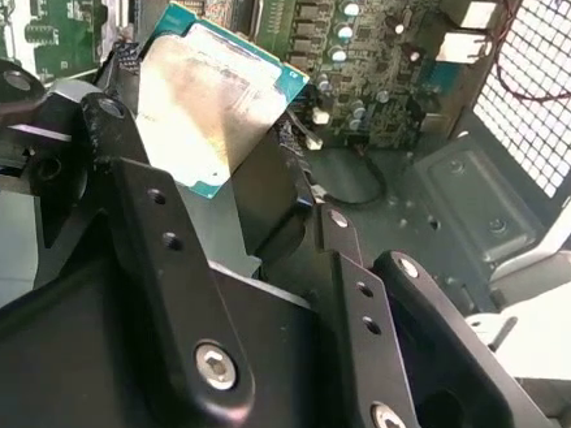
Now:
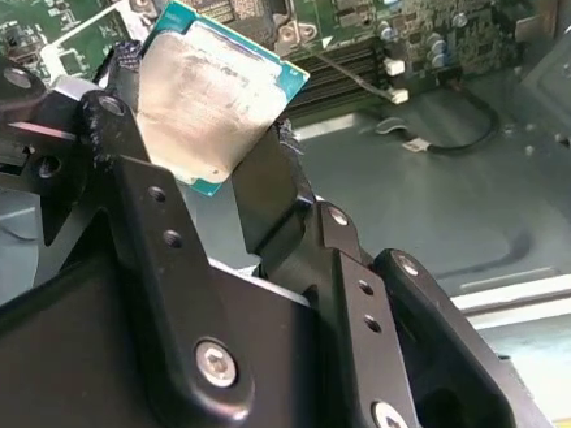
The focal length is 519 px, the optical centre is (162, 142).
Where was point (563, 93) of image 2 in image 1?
[445, 183]
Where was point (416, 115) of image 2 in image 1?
[320, 164]
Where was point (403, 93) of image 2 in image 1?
[319, 142]
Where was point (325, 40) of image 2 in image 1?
hidden
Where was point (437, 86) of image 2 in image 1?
[345, 146]
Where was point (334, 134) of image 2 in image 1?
hidden
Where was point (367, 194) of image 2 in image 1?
hidden
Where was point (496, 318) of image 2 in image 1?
hidden
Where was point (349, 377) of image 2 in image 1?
on the gripper
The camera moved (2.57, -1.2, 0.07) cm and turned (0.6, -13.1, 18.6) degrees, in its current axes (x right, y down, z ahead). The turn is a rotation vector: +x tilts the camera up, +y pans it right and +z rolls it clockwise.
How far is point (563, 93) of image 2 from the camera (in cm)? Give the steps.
In image 1: (445, 183)
Lens distortion: too large to triangulate
Estimated depth ≈ 23.2 cm
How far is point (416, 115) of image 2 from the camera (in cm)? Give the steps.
In image 1: (320, 164)
Lens distortion: small
Corrected for the turn = (320, 164) rotated by (-0.6, 13.1, -18.6) degrees = (459, 94)
Parallax in x = 459 − 416 = 43 px
Pixels from centre = 459 − 162 = 297 px
Depth = (focal length × move right − pixels from centre × move ahead) / parallax = (519 × 2.57 − 297 × 0.07) / 43 = (1333.83 − 20.79) / 43 = 1313.04 / 43 = 30.5 cm
